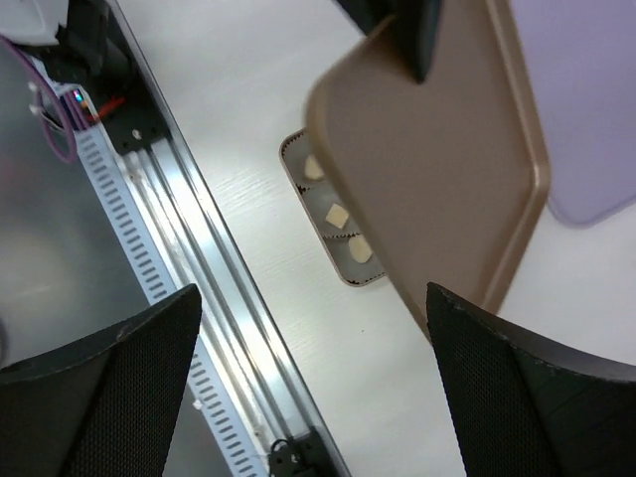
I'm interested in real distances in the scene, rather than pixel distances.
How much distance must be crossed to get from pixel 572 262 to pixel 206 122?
484 millimetres

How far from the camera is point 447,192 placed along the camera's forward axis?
0.228 meters

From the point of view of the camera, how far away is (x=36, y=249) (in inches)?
19.25

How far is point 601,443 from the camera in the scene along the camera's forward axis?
0.060m

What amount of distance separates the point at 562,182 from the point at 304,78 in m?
0.342

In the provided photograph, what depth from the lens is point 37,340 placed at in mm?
486

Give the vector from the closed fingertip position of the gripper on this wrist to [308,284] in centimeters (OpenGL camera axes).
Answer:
(-0.8, -3.4, -33.0)

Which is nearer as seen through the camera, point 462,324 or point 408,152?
point 462,324

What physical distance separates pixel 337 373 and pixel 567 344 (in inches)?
11.11

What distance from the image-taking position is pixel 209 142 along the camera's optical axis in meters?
0.486

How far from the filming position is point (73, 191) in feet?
1.601

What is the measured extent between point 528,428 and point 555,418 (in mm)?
11

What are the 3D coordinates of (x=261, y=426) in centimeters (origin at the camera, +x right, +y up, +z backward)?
(-6.7, -23.0, -47.5)

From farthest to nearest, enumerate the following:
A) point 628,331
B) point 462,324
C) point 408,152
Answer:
point 628,331, point 408,152, point 462,324

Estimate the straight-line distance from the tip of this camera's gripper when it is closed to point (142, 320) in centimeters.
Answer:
6.3

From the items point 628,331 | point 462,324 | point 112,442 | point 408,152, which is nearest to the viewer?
point 112,442

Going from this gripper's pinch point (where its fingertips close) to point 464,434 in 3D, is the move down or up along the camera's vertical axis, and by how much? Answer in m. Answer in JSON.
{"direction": "down", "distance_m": 0.036}

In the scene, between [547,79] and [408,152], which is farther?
[547,79]

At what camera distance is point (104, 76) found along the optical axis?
439mm

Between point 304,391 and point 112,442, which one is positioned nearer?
point 112,442

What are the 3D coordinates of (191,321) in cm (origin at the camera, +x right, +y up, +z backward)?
(-4.5, -2.9, -13.9)

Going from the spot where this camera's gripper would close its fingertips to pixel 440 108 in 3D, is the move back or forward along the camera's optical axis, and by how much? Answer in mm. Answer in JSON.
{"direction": "forward", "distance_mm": 70}

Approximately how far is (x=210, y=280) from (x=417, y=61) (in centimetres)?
37.2

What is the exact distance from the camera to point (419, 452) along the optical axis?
1.545ft

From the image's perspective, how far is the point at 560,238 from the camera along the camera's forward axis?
1.535ft

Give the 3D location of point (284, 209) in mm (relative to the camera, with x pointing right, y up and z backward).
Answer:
(-39, 38, -482)

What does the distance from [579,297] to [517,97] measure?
1.010 feet
